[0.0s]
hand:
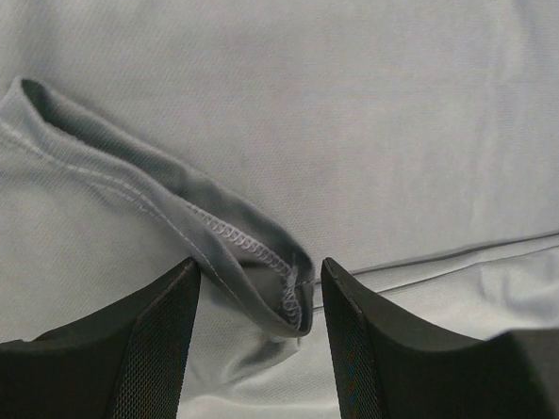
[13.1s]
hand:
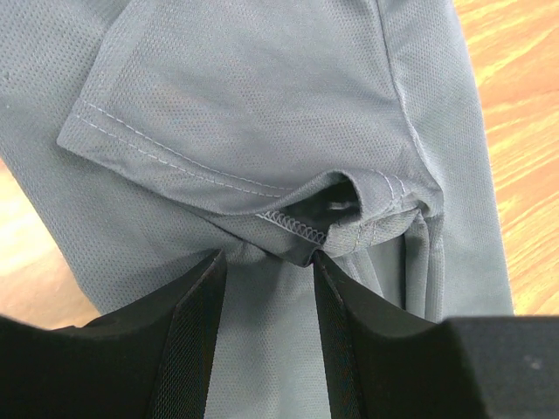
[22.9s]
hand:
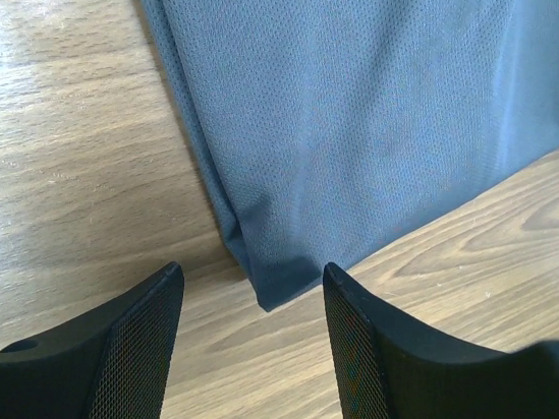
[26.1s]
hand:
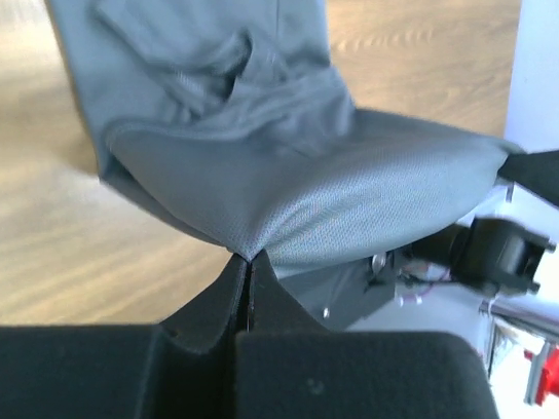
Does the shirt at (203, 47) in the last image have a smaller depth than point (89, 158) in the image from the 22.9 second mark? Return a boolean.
False
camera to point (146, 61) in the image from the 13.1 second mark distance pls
12.2 cm.
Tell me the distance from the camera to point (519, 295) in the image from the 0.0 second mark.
23.8 cm.
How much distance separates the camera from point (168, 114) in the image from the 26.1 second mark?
27.2 cm.
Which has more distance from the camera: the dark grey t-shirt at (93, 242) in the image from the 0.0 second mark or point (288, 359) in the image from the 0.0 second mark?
Point (288, 359) in the image from the 0.0 second mark.
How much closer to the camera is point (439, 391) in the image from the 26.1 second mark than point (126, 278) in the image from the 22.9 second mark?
11.4 cm.
